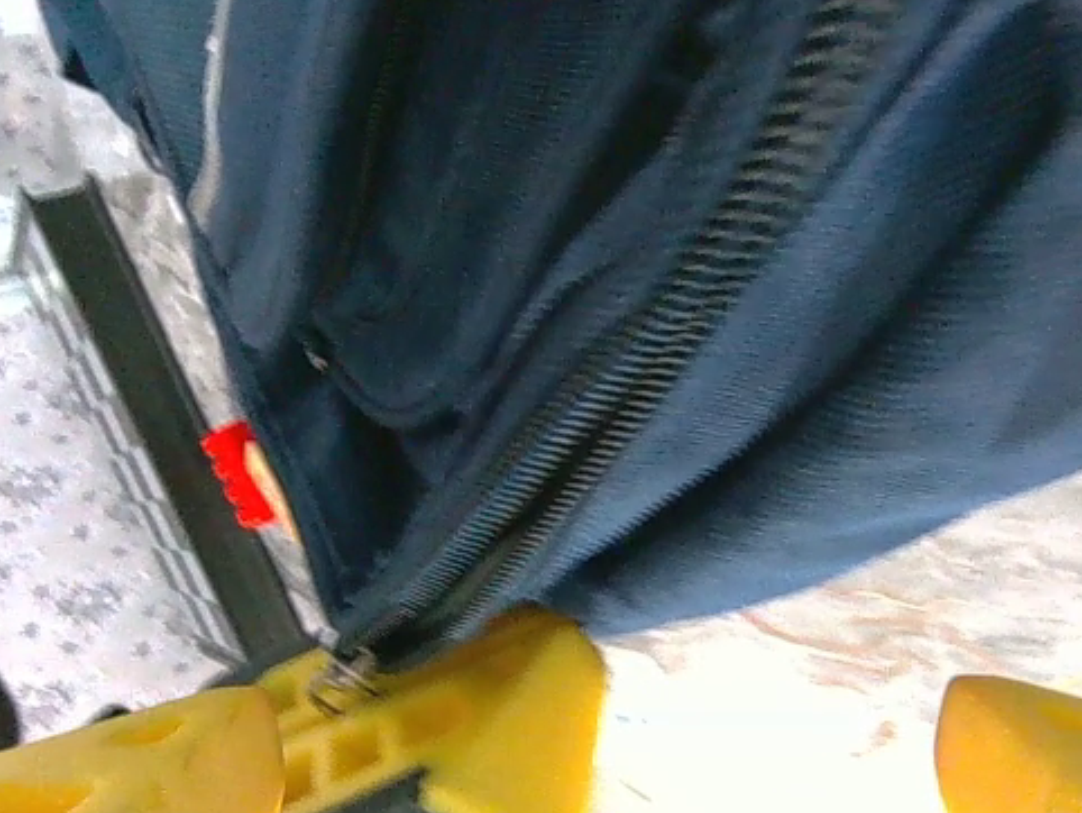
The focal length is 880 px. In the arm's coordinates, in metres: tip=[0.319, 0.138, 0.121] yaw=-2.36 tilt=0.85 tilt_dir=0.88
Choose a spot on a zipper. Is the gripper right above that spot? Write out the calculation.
Zipper: at (569, 443)
Where the gripper would land: (1056, 388)
Error right in the picture: about -0.019 m
Error up in the picture: about 0.022 m (measured in the arm's xy plane; from this camera angle, the point appears below the landing spot)
Picture right, in the arm's axes = (cos(yaw), sin(yaw)) = (cos(-2.36), sin(-2.36)) = (-0.710, -0.704)
Picture up, in the arm's axes = (-sin(yaw), cos(yaw)) = (0.704, -0.710)
Move = error right * picture right + error up * picture up = -0.019 * (-0.710, -0.704) + 0.022 * (0.704, -0.710) = (0.029, -0.002) m
Target = tip + move = (0.319, 0.138) + (0.029, -0.002) = (0.348, 0.136) m
Length of the move = sqrt(0.029^2 + (-0.002)^2) = 0.029 m
Lined up (within 0.02 m)? 0.029 >= 0.02, so no
